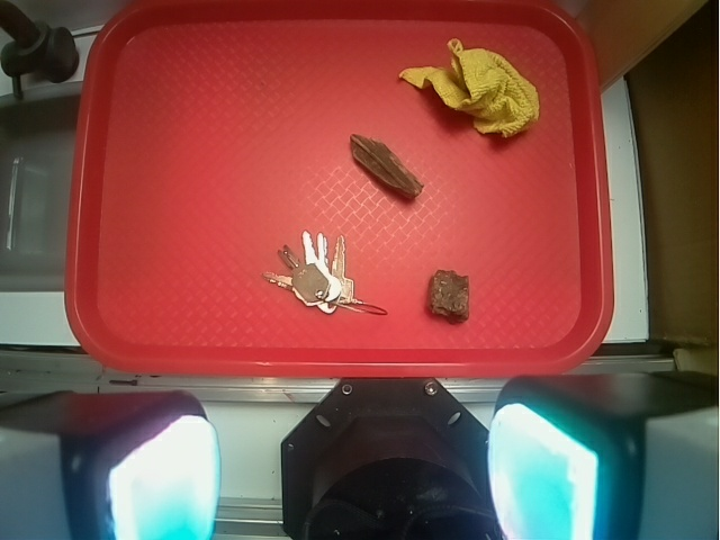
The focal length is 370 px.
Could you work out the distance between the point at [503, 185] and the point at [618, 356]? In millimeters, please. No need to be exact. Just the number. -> 156
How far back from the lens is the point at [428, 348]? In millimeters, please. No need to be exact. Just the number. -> 269
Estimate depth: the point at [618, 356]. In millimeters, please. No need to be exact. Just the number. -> 267
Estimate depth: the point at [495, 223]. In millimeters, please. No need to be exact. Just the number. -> 274
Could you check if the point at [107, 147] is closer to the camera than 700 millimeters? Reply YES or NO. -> YES
